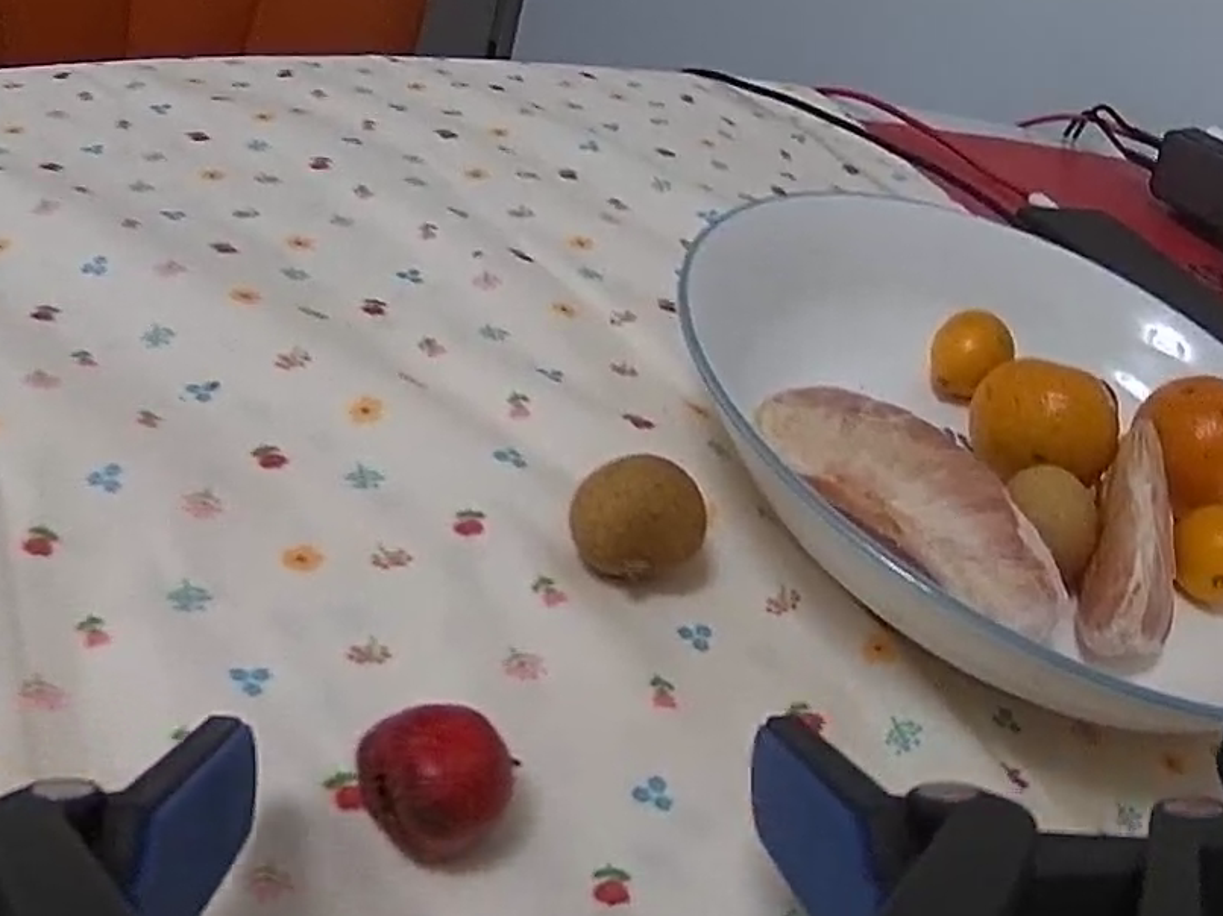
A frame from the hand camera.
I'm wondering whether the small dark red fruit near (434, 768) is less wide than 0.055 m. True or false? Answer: true
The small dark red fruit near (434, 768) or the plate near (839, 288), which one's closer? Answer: the small dark red fruit
